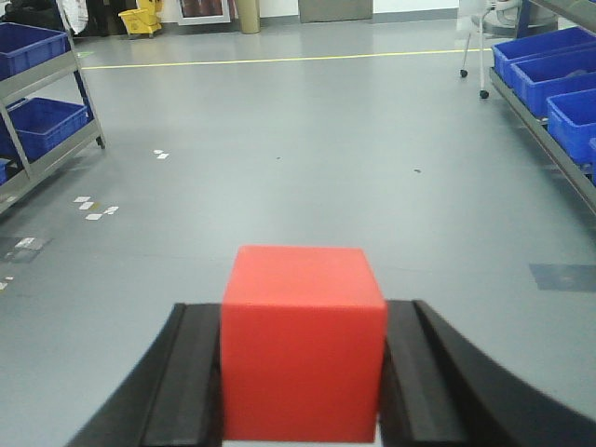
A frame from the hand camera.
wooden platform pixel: wooden platform not visible
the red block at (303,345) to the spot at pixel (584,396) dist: 51.3 inches
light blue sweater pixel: not in this picture
